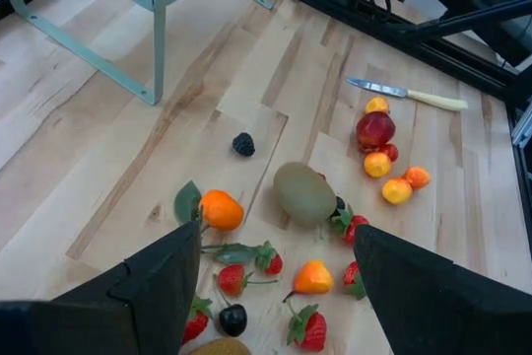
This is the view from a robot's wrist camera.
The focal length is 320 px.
Which gripper side, right or left, should face the leaf seen at (189, 195) for a sideways push, as the camera sees it?
Options: right | left
Answer:
left
If the kiwi seen at (304, 195) were shoved sideways into the orange seen at (222, 208), which side of the kiwi seen at (304, 195) would take the hit, right or left, as the camera sees it?
Options: left | right
Answer:
left
After giving the photo a quarter turn to the right, is the gripper below or above the kiwi seen at (304, 195)?
Options: above | below
Answer:
above
A person faces the camera. To push the red apple seen at (375, 124) toward the orange seen at (222, 208), which way should they slide it, their right or left?
Options: right | left
Answer:
right
If the screen darkens row by row starting at the bottom, which of the leaf seen at (189, 195) or the red apple seen at (375, 124) goes dark first?
Options: the leaf | the red apple
Answer:
the leaf
Put a dot at the midpoint of the leaf seen at (189, 195) and the red apple seen at (375, 124): is the red apple seen at (375, 124) to the dot's left or right?
Options: right | left
Answer:
right
